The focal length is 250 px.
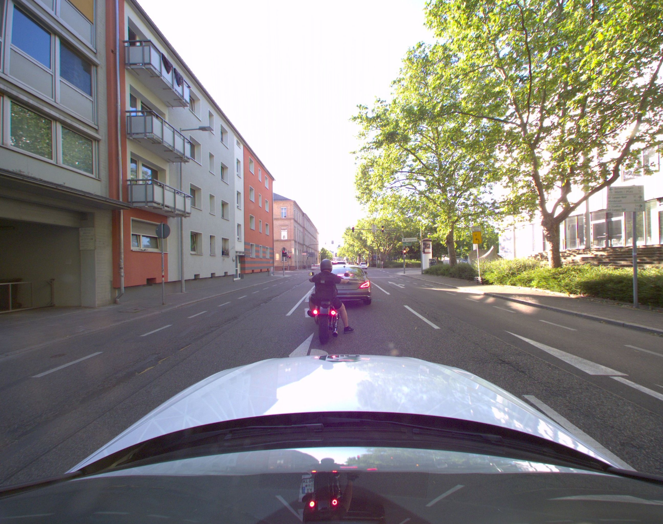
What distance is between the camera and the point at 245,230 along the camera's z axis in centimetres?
2244

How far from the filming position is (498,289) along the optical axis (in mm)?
12012

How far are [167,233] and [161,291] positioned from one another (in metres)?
3.92

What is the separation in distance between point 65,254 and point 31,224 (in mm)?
1684

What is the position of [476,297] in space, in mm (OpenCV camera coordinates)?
(5851, 1535, 10354)

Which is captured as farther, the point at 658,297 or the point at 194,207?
the point at 194,207

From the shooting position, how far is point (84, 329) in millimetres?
6344

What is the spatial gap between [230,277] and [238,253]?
230 centimetres

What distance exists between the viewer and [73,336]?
5.81m

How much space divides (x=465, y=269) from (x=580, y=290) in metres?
8.32

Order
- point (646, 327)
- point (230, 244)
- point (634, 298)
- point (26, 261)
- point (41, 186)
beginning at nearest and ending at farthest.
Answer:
1. point (646, 327)
2. point (41, 186)
3. point (634, 298)
4. point (26, 261)
5. point (230, 244)

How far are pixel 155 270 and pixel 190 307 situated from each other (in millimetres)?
3740

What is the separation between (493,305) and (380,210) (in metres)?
16.3

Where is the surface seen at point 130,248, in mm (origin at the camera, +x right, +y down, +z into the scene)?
(-8368, -471, 10082)

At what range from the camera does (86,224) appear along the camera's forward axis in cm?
890

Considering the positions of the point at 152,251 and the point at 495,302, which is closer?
the point at 495,302

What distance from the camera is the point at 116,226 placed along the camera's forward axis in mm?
9524

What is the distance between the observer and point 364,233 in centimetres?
5904

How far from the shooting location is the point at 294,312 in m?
7.73

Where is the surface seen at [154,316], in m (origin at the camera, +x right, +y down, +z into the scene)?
(-5.76, 1.77, 7.88)

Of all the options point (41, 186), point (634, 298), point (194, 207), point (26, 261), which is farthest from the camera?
point (194, 207)

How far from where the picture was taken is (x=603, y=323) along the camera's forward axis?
6143mm

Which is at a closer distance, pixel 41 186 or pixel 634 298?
pixel 41 186
